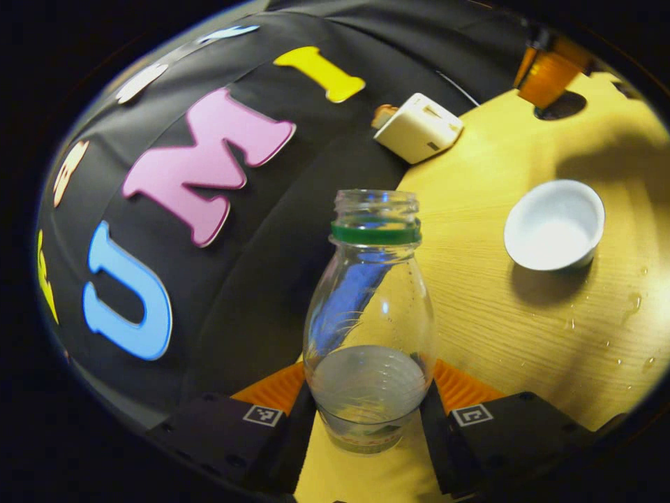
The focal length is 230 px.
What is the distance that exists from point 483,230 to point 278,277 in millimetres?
412

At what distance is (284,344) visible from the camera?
50.6 centimetres

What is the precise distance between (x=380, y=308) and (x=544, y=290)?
0.161m

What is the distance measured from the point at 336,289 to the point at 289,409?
60 millimetres

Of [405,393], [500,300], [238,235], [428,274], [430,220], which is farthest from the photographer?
[238,235]

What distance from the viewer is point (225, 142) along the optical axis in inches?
16.04

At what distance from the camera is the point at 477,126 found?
14.15 inches

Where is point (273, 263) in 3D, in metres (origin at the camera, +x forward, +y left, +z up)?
(0.480, 0.136, -0.028)

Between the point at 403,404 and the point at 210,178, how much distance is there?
0.518 meters

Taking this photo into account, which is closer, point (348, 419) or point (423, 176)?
point (348, 419)

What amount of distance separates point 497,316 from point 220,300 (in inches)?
19.60

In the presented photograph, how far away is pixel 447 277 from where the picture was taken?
0.792 feet

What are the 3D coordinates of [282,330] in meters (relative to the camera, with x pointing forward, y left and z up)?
(0.500, 0.133, -0.214)

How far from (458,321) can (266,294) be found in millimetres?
403

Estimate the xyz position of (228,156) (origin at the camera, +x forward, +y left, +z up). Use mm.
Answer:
(416, 245, 236)

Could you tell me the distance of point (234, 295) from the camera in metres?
0.454

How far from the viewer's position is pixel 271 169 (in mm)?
454

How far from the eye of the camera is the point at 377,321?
0.074 m

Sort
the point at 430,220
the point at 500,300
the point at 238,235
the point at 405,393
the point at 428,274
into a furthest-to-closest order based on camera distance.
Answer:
the point at 238,235 > the point at 430,220 > the point at 428,274 > the point at 500,300 > the point at 405,393

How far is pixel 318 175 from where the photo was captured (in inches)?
19.41

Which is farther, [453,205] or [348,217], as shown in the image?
[453,205]

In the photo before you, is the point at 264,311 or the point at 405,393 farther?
the point at 264,311

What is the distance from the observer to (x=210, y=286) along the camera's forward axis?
432mm
